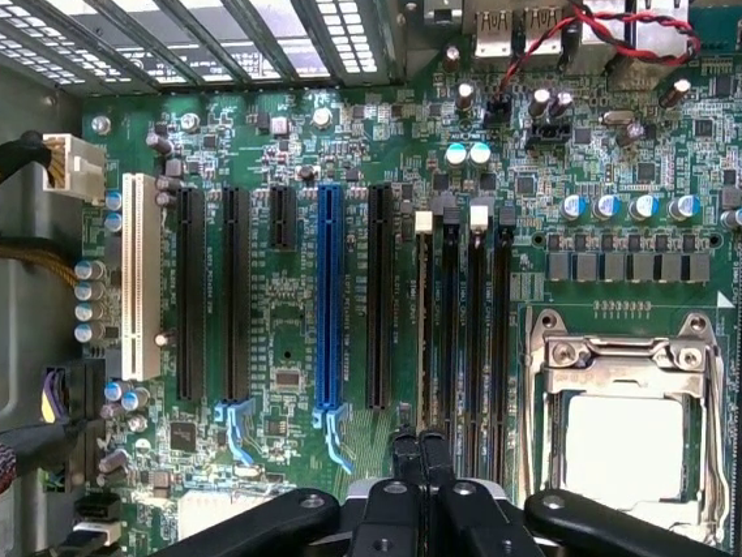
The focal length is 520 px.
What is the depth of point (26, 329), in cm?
20.9
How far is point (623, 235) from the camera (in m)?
0.201
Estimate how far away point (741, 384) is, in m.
0.196
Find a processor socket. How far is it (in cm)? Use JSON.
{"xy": [623, 440], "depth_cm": 19.6}
